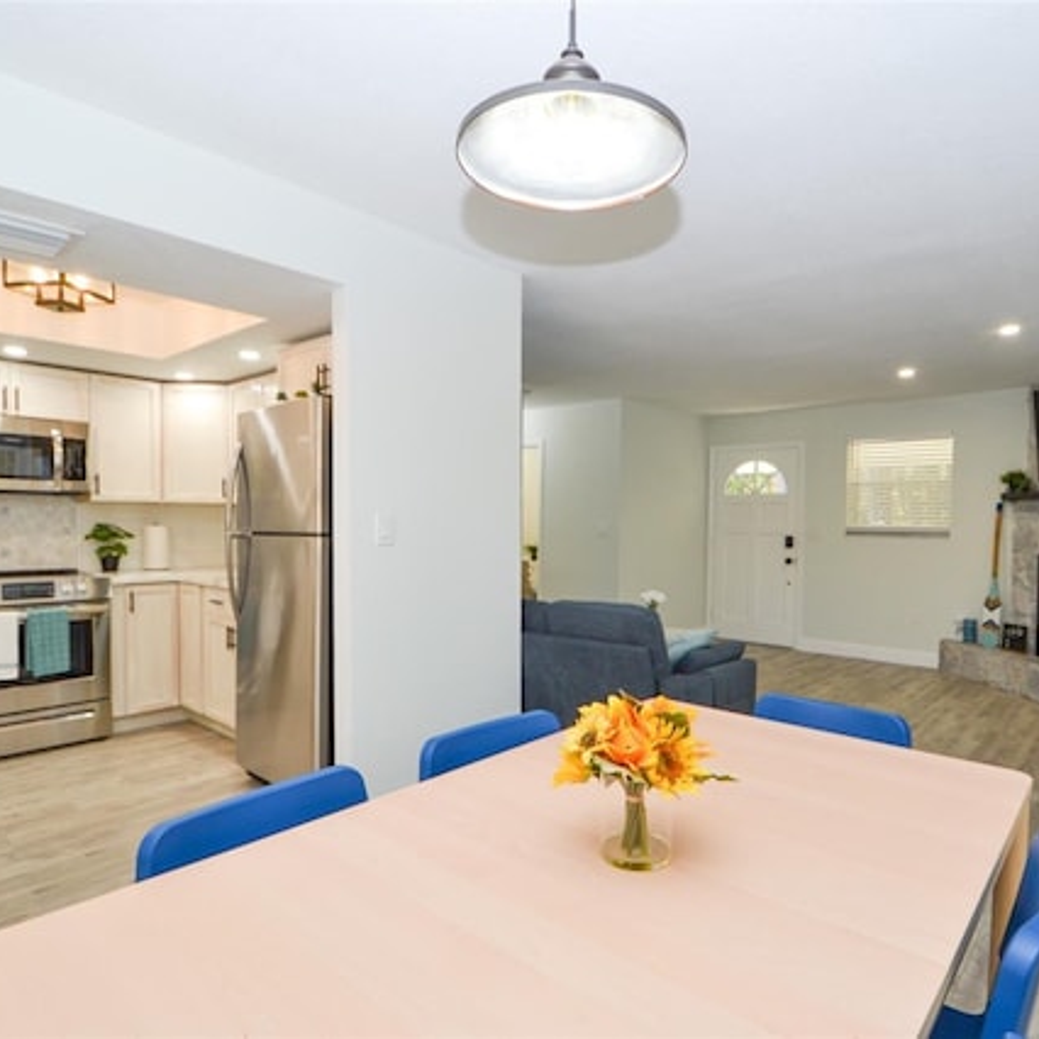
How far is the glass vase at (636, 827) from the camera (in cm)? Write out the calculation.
Endpoints: (631, 778), (631, 871)
Real span ~ 14.8 cm
Span in pixels = 871 - 778 = 93 px
Focal length ~ 720 px
Distance = focal length * real span / span in pixels = 720 * 14.8 / 93 = 114.6 cm
